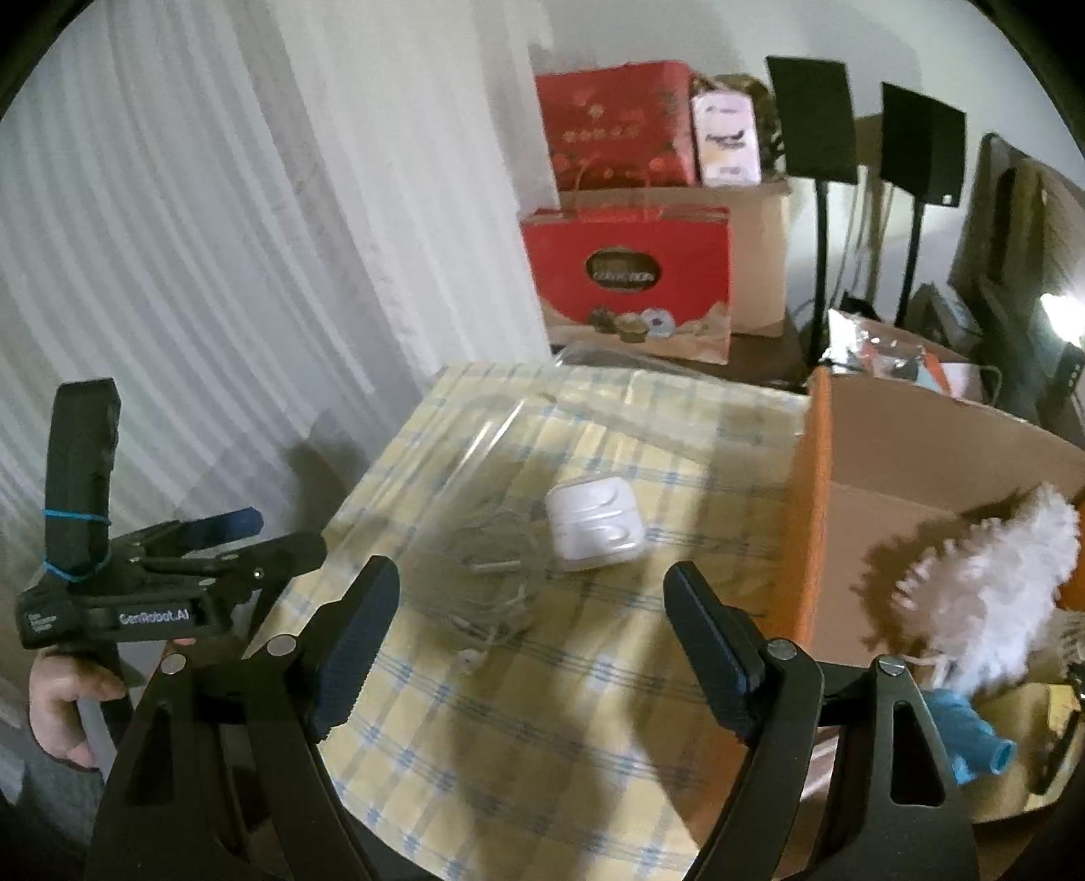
Q1. Please say whether the orange cardboard box at (810,502) appears left or right of the white earphone case at (595,522) in the photo.
A1. Right.

Q2. With an aperture of 0.03 m, is the gripper wide enough for the white earphone case at (595,522)? Yes or no?
A2. No.

Q3. The white earphone case at (595,522) is staying where it is; to get the orange cardboard box at (810,502) there, must it go farther from the camera or closer to it?
A3. Farther.

